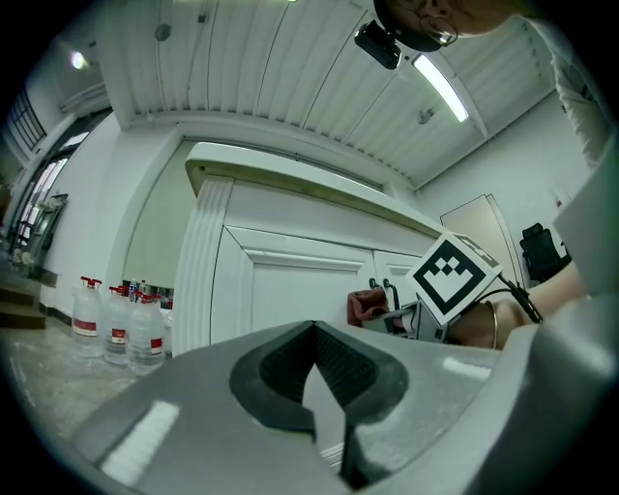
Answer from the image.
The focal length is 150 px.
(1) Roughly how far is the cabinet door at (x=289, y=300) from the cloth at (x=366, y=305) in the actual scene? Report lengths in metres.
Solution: 0.12 meters
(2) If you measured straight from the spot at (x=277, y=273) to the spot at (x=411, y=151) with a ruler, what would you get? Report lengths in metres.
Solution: 3.14 meters
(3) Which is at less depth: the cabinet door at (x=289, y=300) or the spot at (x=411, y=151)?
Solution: the cabinet door at (x=289, y=300)
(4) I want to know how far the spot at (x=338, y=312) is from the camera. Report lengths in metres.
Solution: 0.23 meters
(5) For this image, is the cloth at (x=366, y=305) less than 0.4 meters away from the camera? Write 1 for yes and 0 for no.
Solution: 1
